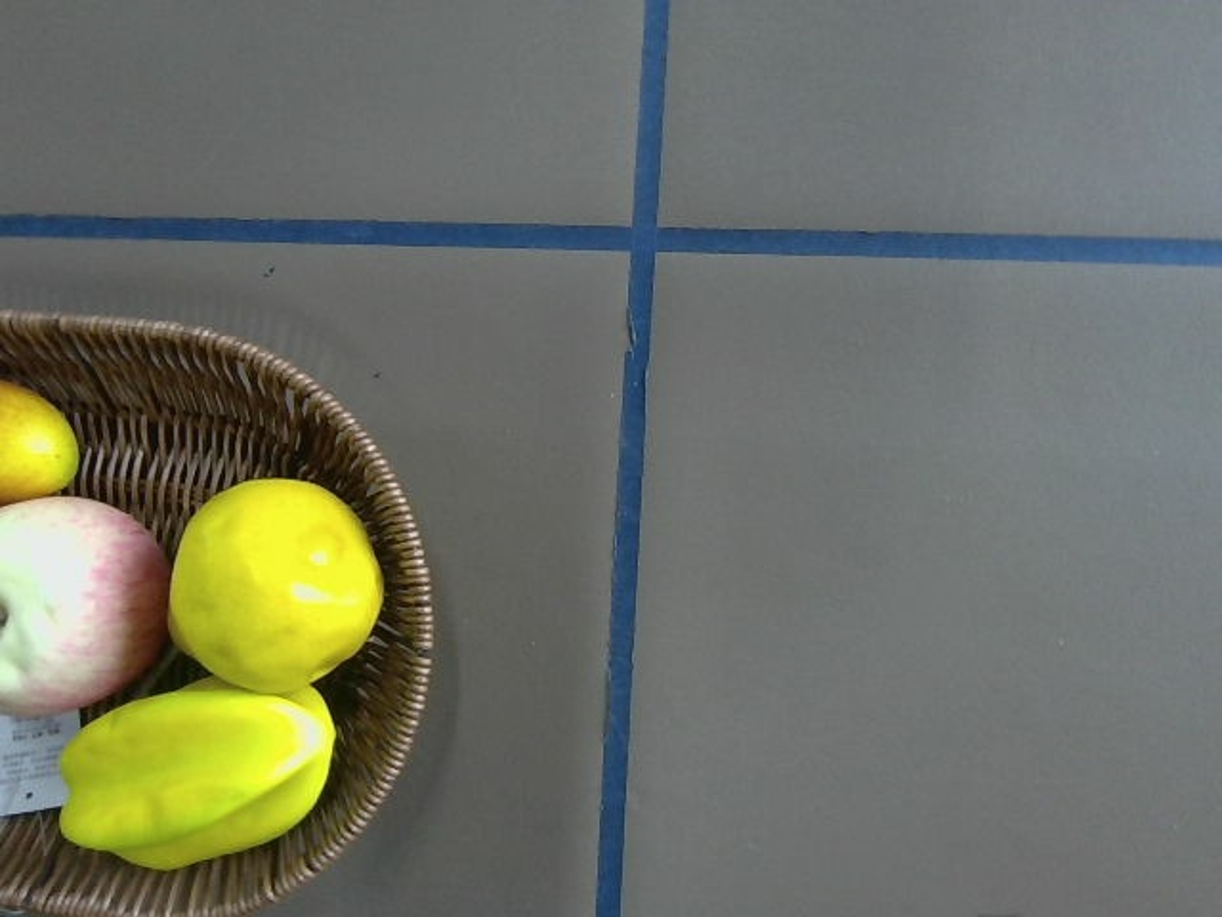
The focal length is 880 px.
1. From this photo, how wide is the round yellow fruit at pixel (277, 574)?
[A] 2 cm
[B] 1 cm
[C] 7 cm
[D] 3 cm
[C]
